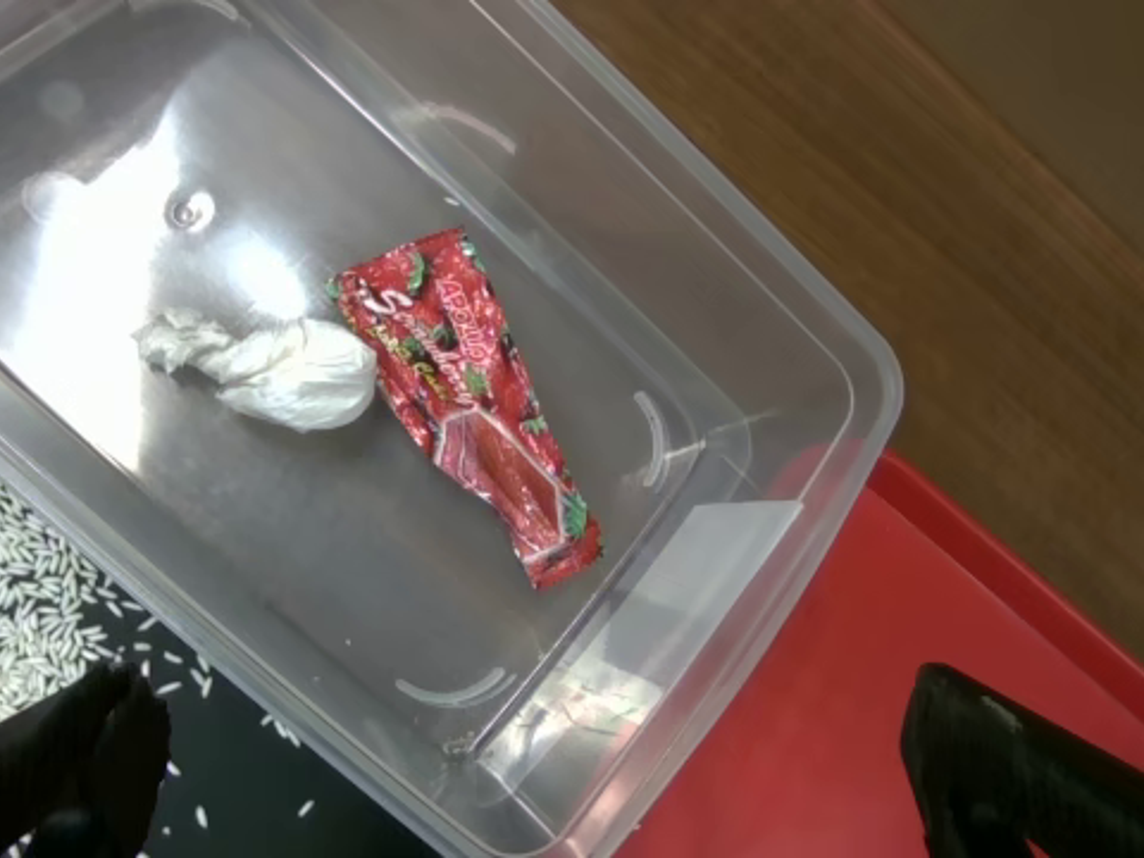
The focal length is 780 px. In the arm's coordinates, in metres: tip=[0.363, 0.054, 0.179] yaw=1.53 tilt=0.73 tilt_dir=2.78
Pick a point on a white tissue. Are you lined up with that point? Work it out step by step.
White tissue: pixel (291, 370)
Going straight down, the gripper lands at: (385, 645)
Gap right in the picture ≈ -0.037 m
Gap up in the picture ≈ 0.085 m
Picture right, in the arm's axes = (cos(yaw), sin(yaw)) = (cos(1.53), sin(1.53)) = (0.041, 0.999)
Picture up, in the arm's axes = (-sin(yaw), cos(yaw)) = (-0.999, 0.041)
Move = gap right * picture right + gap up * picture up = -0.037 * (0.041, 0.999) + 0.085 * (-0.999, 0.041) = (-0.086, -0.033) m
Goal = tip + move = (0.363, 0.054) + (-0.086, -0.033) = (0.277, 0.021) m
Distance to move = sqrt((-0.086)^2 + (-0.033)^2) = 0.092 m
Lined up (within 0.02 m)? 0.092 >= 0.02, so no
